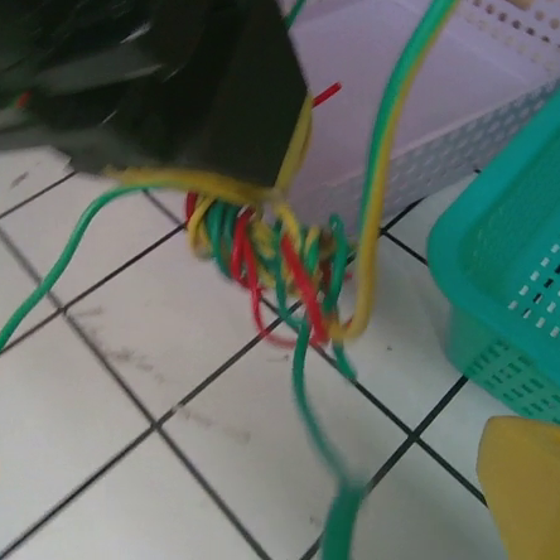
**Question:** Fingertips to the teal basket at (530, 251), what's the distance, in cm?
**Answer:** It measures 31.2 centimetres.

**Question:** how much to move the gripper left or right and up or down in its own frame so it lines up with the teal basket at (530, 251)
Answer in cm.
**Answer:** Go 20.0 centimetres right and 6.8 centimetres down.

